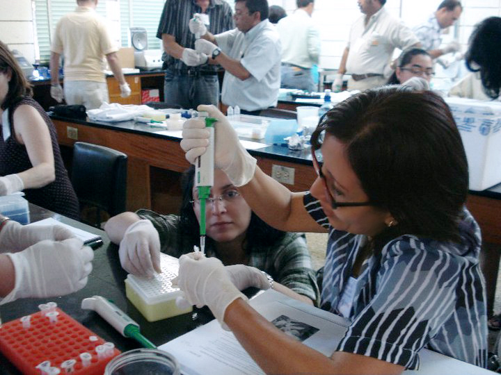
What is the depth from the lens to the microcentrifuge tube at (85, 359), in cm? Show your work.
Edges: (85, 352), (85, 367)
Actual span across the view ~ 2.2 cm
Span in pixels = 367 - 352 = 15 px
Focal length ~ 490 px
Distance from the camera = focal length * actual span / span in pixels = 490 * 2.2 / 15 = 71.9 cm
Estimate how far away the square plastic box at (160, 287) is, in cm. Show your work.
Edges: (161, 253), (178, 315)
Actual span across the view ~ 12.6 cm
Span in pixels = sqrt((178 - 161)**2 + (315 - 253)**2) = 64 px
Distance from the camera = focal length * actual span / span in pixels = 490 * 12.6 / 64 = 96.5 cm
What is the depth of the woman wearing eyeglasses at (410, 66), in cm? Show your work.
Edges: (391, 73), (433, 73)
Actual span across the view ~ 25.4 cm
Span in pixels = 433 - 391 = 42 px
Distance from the camera = focal length * actual span / span in pixels = 490 * 25.4 / 42 = 296.3 cm
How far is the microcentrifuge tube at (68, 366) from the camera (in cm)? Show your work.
Edges: (60, 365), (75, 365)
Actual span across the view ~ 2.1 cm
Span in pixels = 75 - 60 = 15 px
Distance from the camera = focal length * actual span / span in pixels = 490 * 2.1 / 15 = 68.6 cm
